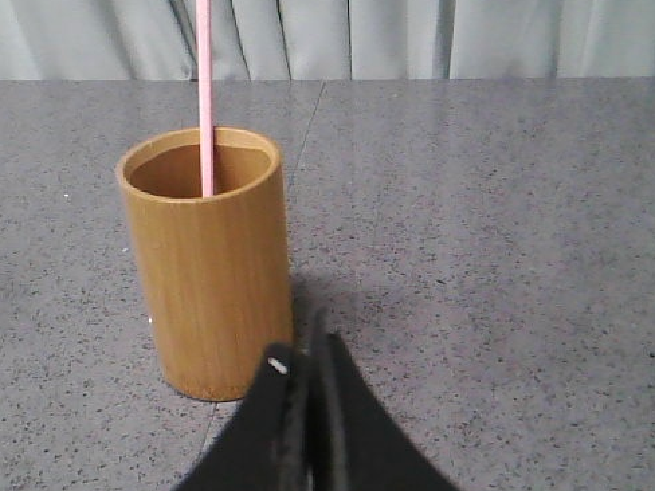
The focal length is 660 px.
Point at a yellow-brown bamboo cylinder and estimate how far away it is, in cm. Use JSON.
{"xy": [211, 273], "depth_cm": 31.4}
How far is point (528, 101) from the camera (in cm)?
66.4
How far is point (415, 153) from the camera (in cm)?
58.9
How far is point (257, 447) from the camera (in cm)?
8.0
